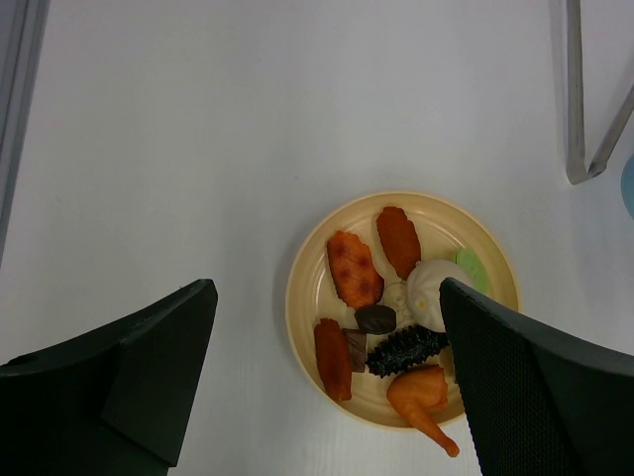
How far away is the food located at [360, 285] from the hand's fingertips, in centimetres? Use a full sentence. Measured from the fingertips, the food located at [360, 285] is 18 centimetres away.
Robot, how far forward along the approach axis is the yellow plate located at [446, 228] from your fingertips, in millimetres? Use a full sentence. To be level with the yellow plate located at [446, 228], the gripper must still advance 154 millimetres.
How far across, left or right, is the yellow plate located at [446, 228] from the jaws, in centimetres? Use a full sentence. The side offset from the fingertips to the yellow plate located at [446, 228] works out to 11 centimetres to the right.
